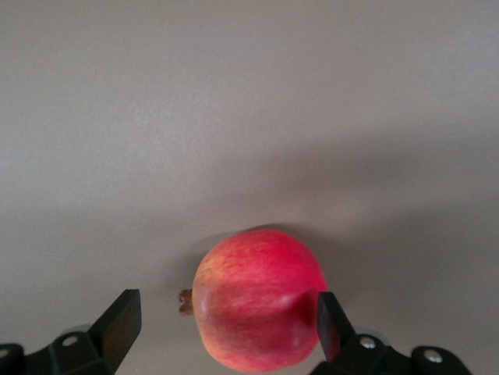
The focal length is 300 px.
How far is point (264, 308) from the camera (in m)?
0.15
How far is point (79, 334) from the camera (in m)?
0.11
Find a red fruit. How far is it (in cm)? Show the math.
Pixel: (259, 281)
Opposite edges: (203, 340), (317, 263)
Apparent size = √((317 − 203)² + (340 − 263)²) = 138 px
Real size ≈ 7.5 cm
Distance = focal length × real size / apparent size = 300 × 7.5 / 138 = 16.3 cm
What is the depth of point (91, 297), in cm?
22.3
